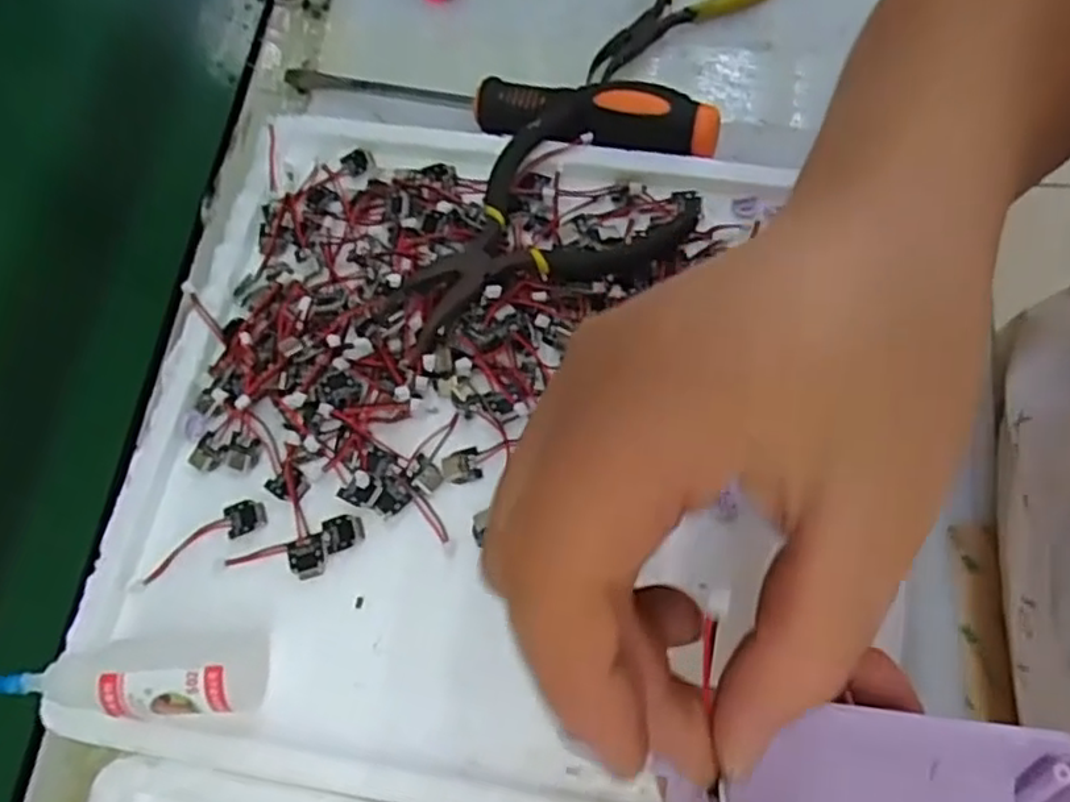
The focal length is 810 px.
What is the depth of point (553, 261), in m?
0.301
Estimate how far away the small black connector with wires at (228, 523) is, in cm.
28.5
